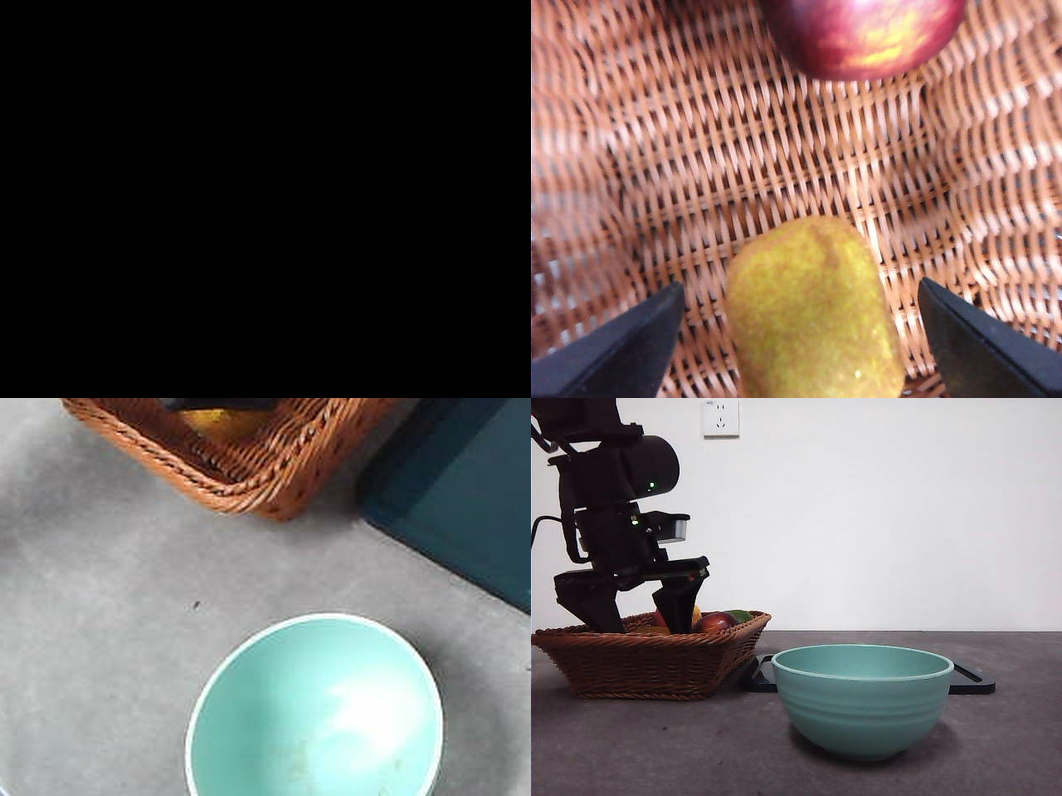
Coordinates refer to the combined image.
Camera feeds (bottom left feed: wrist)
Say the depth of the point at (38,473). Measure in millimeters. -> 575 mm.
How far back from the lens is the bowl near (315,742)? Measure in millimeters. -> 400 mm.
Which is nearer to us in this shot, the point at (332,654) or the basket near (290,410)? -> The point at (332,654).
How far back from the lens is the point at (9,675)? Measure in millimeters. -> 494 mm.
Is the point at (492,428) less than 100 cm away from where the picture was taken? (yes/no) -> Yes.
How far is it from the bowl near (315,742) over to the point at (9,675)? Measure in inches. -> 8 in.
